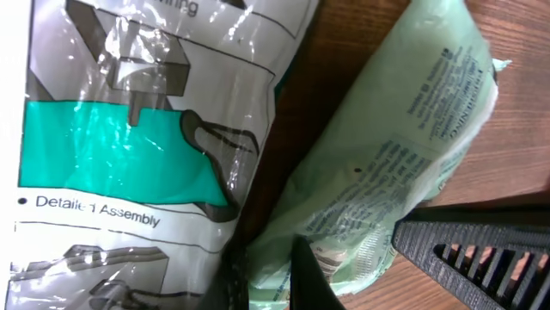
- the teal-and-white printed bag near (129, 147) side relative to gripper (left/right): Left
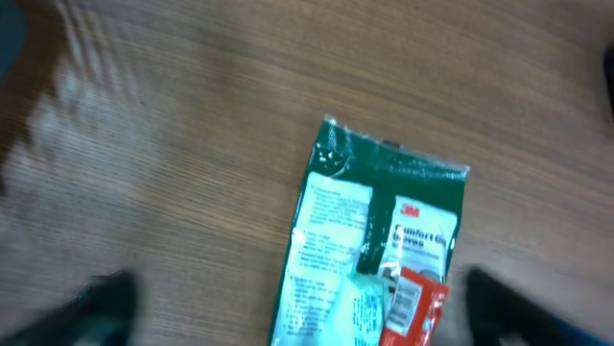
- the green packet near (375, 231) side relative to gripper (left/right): Right
